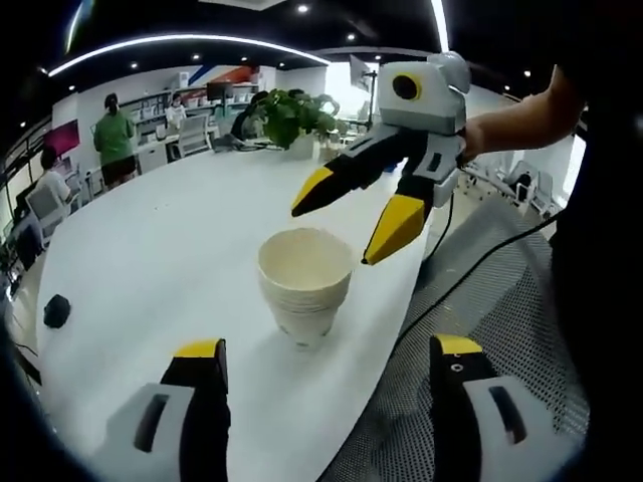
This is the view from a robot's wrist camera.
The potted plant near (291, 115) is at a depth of 0.66 metres.
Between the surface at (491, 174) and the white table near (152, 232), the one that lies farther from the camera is the surface at (491, 174).
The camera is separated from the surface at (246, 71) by 4.54 metres.
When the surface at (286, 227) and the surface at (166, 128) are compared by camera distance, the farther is the surface at (166, 128).
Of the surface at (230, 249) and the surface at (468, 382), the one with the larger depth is the surface at (230, 249).
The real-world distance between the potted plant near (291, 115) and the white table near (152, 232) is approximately 0.59 metres.
